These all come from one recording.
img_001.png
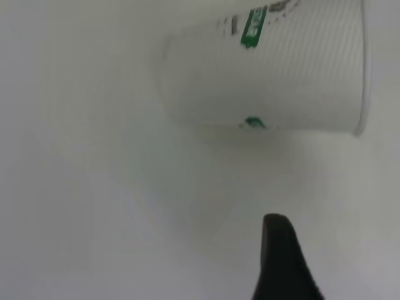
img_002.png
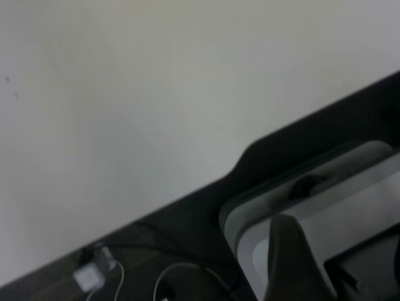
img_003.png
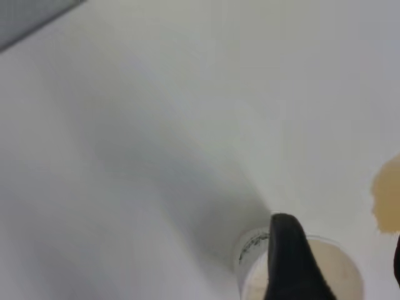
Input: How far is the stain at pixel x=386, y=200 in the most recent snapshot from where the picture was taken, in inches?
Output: Approx. 15.6 inches.
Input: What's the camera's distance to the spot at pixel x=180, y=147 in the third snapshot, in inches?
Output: Approx. 15.0 inches.
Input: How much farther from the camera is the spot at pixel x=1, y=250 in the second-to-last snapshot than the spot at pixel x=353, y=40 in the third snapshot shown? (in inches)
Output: 4.2 inches.
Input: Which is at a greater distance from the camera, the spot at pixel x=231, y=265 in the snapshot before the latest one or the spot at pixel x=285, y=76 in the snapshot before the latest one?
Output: The spot at pixel x=231, y=265 in the snapshot before the latest one.
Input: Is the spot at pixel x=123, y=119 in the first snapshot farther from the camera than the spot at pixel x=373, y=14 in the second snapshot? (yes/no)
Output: No.
